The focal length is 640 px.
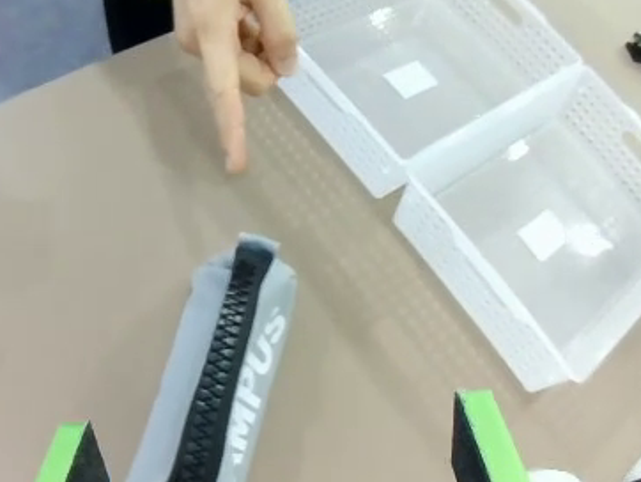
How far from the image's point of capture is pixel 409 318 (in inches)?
20.91

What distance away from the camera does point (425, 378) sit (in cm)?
50.9

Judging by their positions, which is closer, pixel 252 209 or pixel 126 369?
pixel 126 369

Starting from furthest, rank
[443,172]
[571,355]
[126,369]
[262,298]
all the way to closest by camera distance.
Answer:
[443,172] → [571,355] → [126,369] → [262,298]

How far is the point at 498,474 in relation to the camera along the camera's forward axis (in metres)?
0.106

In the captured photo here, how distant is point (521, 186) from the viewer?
62.5 cm

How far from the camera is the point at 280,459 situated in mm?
452

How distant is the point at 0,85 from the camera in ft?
5.236

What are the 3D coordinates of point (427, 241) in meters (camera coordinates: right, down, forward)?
(0.090, 0.001, 0.537)

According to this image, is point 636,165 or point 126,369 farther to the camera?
point 636,165

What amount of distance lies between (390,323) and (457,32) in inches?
14.84

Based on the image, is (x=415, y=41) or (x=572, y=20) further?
(x=572, y=20)

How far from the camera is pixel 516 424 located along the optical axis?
510mm

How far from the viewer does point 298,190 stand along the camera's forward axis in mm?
562

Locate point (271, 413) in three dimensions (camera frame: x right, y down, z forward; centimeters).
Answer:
(-3.4, 12.8, 46.5)

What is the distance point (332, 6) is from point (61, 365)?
1.429 ft

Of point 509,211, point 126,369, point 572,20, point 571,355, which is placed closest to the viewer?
point 126,369

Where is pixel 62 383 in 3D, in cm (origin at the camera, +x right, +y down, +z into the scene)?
(-18.6, 10.5, 43.6)

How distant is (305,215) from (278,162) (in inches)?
2.27

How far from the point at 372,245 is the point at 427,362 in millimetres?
111

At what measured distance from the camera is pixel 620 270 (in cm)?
61.1

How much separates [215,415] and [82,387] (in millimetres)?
139

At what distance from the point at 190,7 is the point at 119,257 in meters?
0.203
